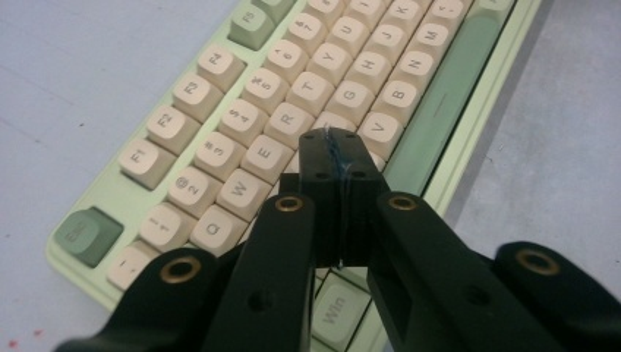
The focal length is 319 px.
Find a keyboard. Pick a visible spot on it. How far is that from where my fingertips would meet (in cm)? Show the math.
Where the fingertips would meet: at (324, 162), depth ~ 10.8 cm
Keyboard: at (242, 110), depth ~ 14.1 cm
Forward = object depth - fingertip depth = 14.1 - 10.8 = 3.3 cm
Right of the fingertips ~ -3.5 cm
Down from the fingertips ~ -2.5 cm
Distance = sqrt(forward**2 + right**2 + down**2) = sqrt(3.3**2 + (-3.5)**2 + (-2.5)**2) = 5.4 cm
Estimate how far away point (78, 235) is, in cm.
12.5
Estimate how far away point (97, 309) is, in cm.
15.1
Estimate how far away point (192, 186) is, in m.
0.131
